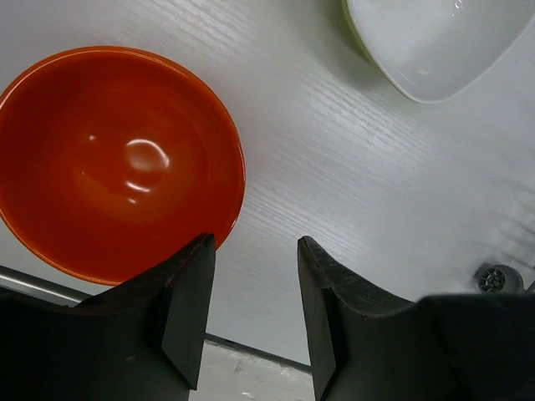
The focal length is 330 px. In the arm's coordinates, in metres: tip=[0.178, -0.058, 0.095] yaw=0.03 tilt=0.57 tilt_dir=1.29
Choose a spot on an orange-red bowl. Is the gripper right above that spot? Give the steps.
Orange-red bowl: pixel (117, 159)
Going straight down, the gripper lands at: (237, 186)
Error right in the image ≈ -0.070 m
Error up in the image ≈ 0.028 m
Image right, in the arm's axes = (cos(yaw), sin(yaw)) = (cos(0.03), sin(0.03)) = (1.000, 0.030)
Image up, in the arm's axes = (-sin(yaw), cos(yaw)) = (-0.030, 1.000)
Move = error right × image right + error up × image up = -0.070 × (1.000, 0.030) + 0.028 × (-0.030, 1.000) = (-0.071, 0.026) m
Target = tip + move = (0.178, -0.058) + (-0.071, 0.026) = (0.107, -0.032) m
Distance to move = √((-0.071)² + 0.026²) = 0.076 m
Lined up (within 0.02 m)? 0.076 ≥ 0.02, so no
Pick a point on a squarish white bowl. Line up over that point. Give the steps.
Squarish white bowl: pixel (434, 43)
Going straight down, the gripper lands at: (237, 186)
Error right in the image ≈ 0.129 m
Error up in the image ≈ 0.092 m
Image right, in the arm's axes = (cos(yaw), sin(yaw)) = (cos(0.03), sin(0.03)) = (1.000, 0.030)
Image up, in the arm's axes = (-sin(yaw), cos(yaw)) = (-0.030, 1.000)
Move = error right × image right + error up × image up = 0.129 × (1.000, 0.030) + 0.092 × (-0.030, 1.000) = (0.126, 0.096) m
Target = tip + move = (0.178, -0.058) + (0.126, 0.096) = (0.304, 0.038) m
Distance to move = √(0.126² + 0.096²) = 0.158 m
Lined up already (within 0.02 m)? 0.158 ≥ 0.02, so no
